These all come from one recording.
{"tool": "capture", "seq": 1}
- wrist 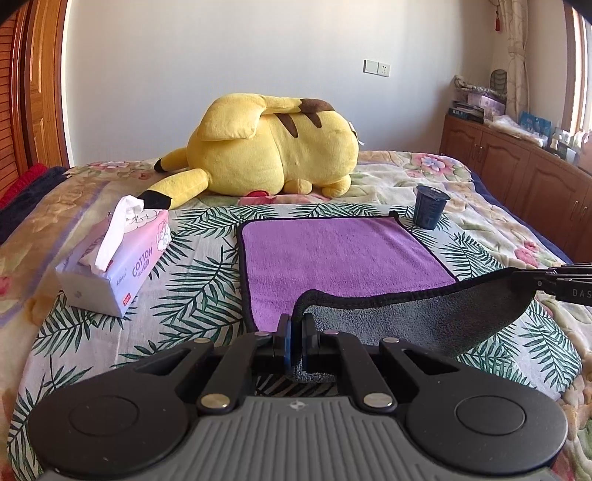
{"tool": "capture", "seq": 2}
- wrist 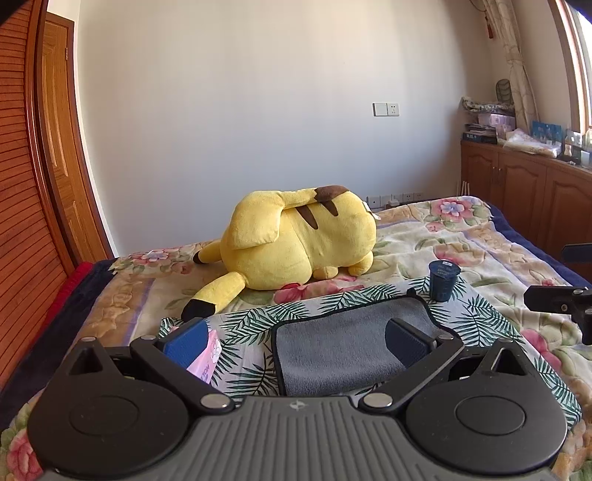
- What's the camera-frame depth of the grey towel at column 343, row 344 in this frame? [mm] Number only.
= 437
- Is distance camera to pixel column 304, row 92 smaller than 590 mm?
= no
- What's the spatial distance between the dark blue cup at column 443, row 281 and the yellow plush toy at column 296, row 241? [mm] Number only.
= 335
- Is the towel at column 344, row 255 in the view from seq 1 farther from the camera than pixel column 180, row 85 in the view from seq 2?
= no
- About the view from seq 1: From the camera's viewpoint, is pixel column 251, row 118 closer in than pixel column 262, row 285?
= no
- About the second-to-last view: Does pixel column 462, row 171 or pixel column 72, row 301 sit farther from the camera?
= pixel column 462, row 171
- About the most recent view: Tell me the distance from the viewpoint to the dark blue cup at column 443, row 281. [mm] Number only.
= 483
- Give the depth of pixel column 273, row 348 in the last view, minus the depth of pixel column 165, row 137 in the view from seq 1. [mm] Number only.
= -914
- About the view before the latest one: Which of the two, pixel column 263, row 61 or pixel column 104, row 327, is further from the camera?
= pixel column 263, row 61
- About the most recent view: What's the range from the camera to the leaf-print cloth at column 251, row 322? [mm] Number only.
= 532
